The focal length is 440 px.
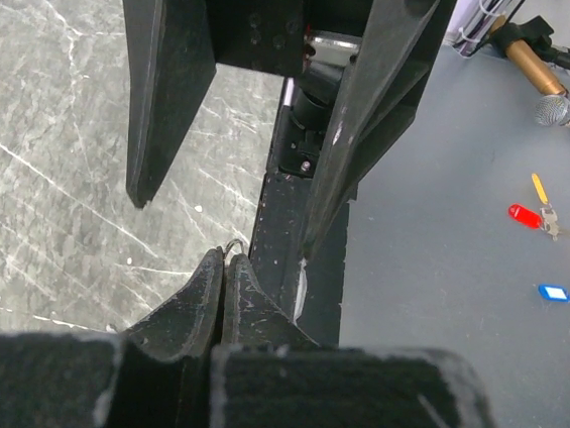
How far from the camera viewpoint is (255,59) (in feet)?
0.60

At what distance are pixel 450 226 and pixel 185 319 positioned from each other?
0.58 metres

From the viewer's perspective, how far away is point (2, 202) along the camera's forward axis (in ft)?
1.60

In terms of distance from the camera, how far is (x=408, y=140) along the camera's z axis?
0.67m

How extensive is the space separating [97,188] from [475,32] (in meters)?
0.67

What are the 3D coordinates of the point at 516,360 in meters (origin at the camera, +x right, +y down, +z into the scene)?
(0.274, 0.175, 0.543)

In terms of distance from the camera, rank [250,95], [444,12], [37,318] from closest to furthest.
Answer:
1. [444,12]
2. [37,318]
3. [250,95]

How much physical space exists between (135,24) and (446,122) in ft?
2.13

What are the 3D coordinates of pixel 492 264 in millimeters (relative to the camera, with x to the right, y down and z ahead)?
(273, 67, 599)

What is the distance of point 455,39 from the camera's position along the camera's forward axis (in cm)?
79.2

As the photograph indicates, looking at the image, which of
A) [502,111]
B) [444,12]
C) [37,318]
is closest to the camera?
[444,12]

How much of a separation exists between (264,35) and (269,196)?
0.40 metres

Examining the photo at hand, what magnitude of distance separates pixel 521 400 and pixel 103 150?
588mm

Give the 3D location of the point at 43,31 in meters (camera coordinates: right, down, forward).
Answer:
(-0.362, -0.274, 0.618)

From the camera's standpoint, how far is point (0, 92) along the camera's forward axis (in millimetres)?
555

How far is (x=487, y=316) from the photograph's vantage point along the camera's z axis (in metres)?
0.56

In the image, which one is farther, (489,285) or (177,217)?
(489,285)

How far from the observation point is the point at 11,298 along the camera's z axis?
44.4 cm

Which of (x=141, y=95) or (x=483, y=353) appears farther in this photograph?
(x=483, y=353)

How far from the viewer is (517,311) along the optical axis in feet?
1.88

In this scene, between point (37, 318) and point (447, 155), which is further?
point (447, 155)

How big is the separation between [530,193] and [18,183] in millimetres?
706

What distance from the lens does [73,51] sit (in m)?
0.61
